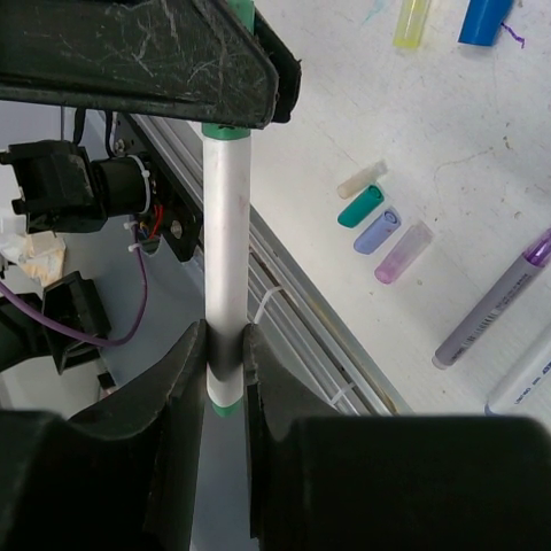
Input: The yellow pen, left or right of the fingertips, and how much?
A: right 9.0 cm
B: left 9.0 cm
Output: A
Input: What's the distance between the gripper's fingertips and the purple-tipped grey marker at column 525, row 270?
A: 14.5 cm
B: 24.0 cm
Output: A
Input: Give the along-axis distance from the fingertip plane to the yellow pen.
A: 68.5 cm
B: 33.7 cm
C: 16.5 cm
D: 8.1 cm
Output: C
